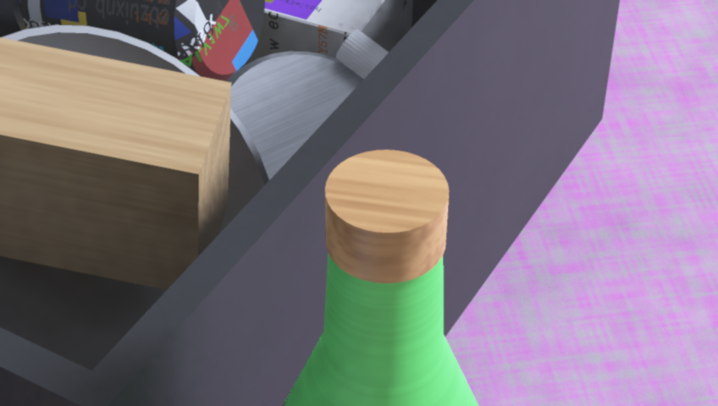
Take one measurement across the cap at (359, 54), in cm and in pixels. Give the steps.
Real size: about 1.5 cm
Edges: (350, 68), (371, 40)
Size in pixels = sqrt((371 - 350)^2 + (68 - 40)^2) = 35 px
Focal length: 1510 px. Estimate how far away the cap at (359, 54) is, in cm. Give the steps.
Depth = focal length * real size / size in pixels = 1510 * 1.5 / 35 = 64.7 cm
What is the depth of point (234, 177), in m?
0.60
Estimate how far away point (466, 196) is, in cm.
60.0
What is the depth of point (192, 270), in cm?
43.1
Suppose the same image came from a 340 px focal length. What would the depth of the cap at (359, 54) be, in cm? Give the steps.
Depth = focal length * real size / size in pixels = 340 * 1.5 / 35 = 14.6 cm
